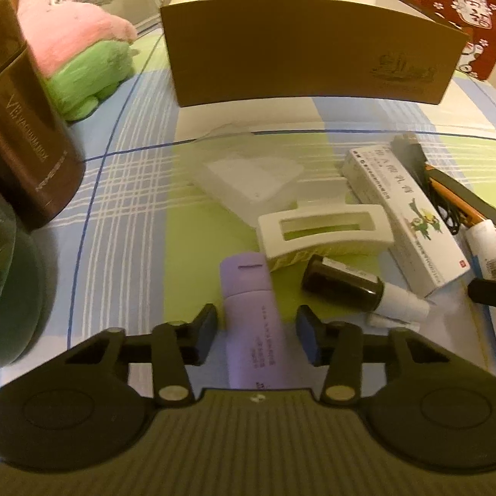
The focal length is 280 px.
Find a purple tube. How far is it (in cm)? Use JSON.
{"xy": [260, 362], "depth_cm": 12.3}
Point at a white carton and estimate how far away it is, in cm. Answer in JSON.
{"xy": [427, 253], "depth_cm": 16.0}
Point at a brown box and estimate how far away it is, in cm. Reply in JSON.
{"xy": [227, 49], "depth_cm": 21.9}
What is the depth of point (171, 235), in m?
0.20
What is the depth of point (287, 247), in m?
0.16
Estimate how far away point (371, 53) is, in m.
0.23
